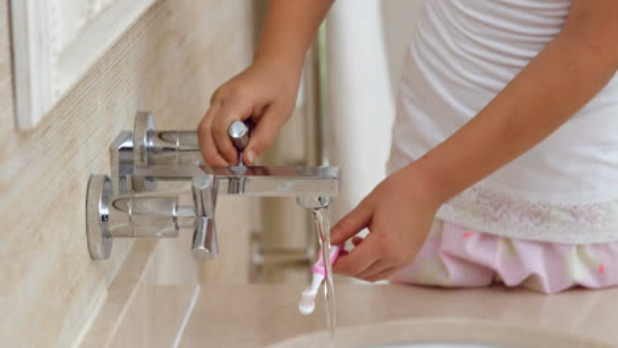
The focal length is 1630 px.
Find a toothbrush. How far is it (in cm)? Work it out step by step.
Position in the image: (316, 281)
Edges: (301, 313), (334, 245)
Span in the image = √((334 − 301)² + (313 − 245)²) = 76 px
Actual span ≈ 6.0 cm
Distance = focal length × actual span ÷ span in the image = 1630 × 6.0 ÷ 76 = 128.7 cm
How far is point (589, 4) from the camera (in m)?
1.338
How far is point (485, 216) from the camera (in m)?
1.507
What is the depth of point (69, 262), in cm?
120.4
